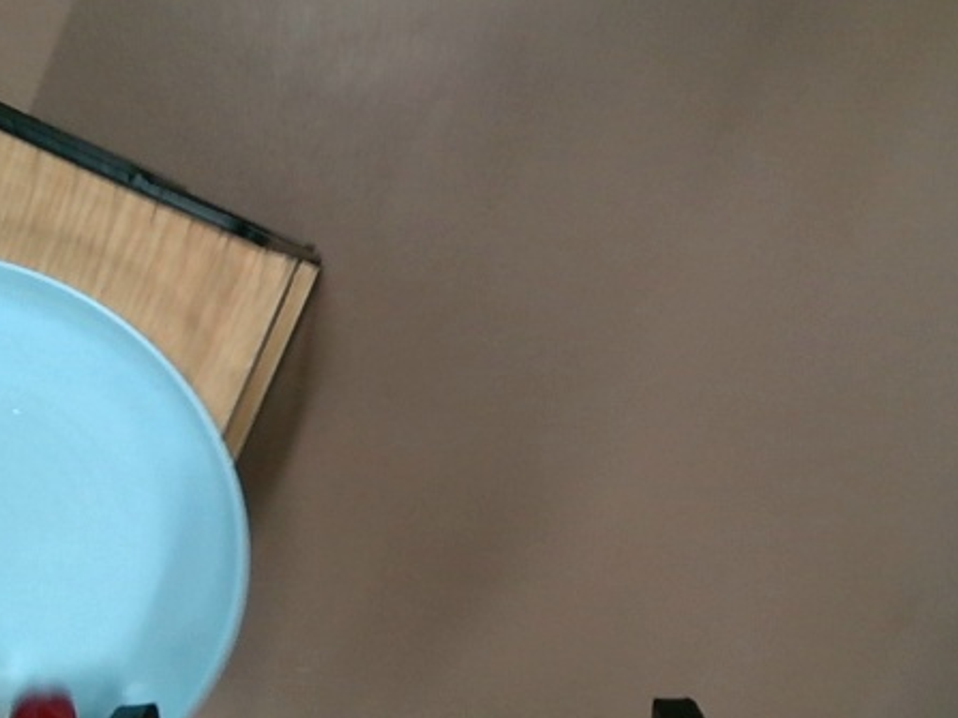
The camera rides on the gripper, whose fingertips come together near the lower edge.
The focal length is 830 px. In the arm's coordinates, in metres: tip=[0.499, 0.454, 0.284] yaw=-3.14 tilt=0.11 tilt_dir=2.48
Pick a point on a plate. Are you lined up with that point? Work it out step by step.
Plate: at (7, 496)
Going straight down, the gripper lands at: (389, 426)
Error right in the image ≈ -0.128 m
Error up in the image ≈ 0.012 m, ignoring height (the point only appears below the landing spot because of the viewpoint)
Image right, in the arm's axes = (cos(yaw), sin(yaw)) = (cos(-3.14), sin(-3.14)) = (-1.000, -0.002)
Image up, in the arm's axes = (-sin(yaw), cos(yaw)) = (0.002, -1.000)
Move = error right × image right + error up × image up = -0.128 × (-1.000, -0.002) + 0.012 × (0.002, -1.000) = (0.128, -0.012) m
New position = tip + move = (0.499, 0.454) + (0.128, -0.012) = (0.627, 0.442) m
Length of the move = √(0.128² + (-0.012)²) = 0.129 m
Lined up (within 0.02 m)? 0.129 ≥ 0.02, so no
